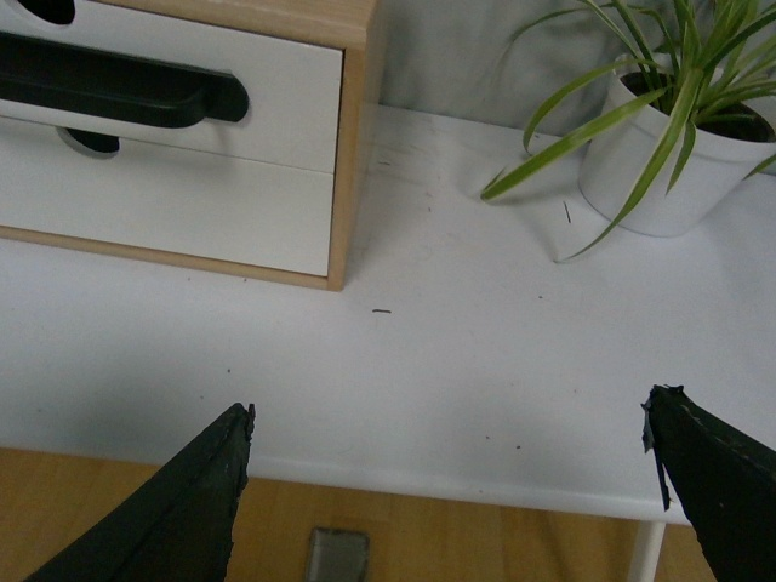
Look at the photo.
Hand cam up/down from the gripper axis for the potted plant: up
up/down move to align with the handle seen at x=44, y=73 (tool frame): up: 4.6cm
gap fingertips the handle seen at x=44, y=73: 27.2cm
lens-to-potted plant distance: 41.7cm
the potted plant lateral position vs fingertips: right: 24.2cm
